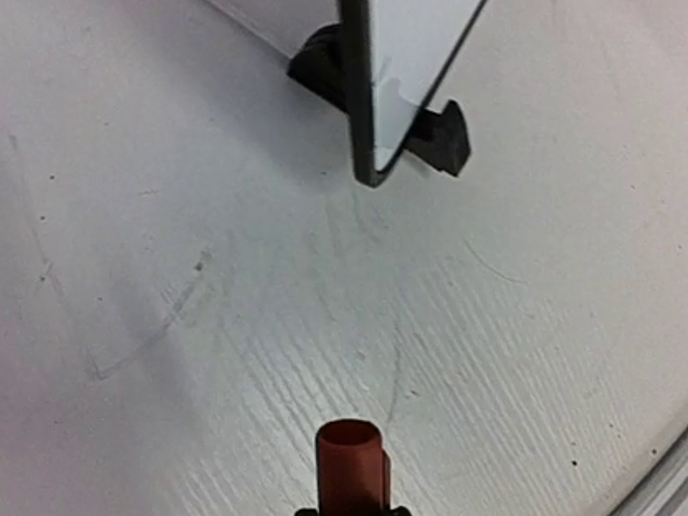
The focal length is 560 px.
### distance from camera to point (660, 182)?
around 26.7 centimeters

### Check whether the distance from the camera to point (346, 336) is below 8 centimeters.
no

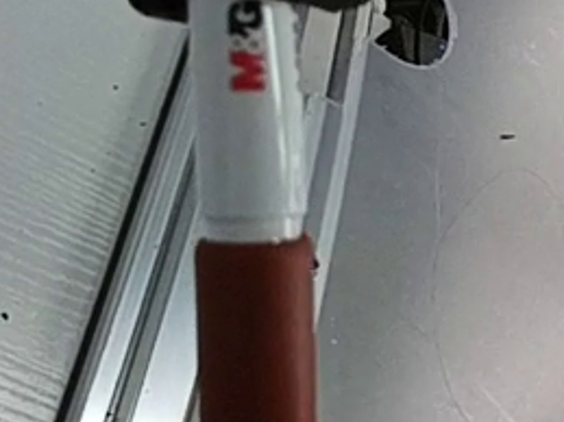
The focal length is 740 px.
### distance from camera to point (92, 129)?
around 28.5 centimeters

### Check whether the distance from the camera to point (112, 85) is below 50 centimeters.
yes

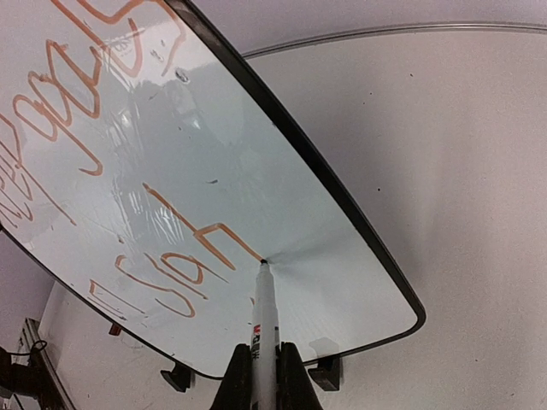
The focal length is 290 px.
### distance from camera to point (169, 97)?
around 9.8 centimeters

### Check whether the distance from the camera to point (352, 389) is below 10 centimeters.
no

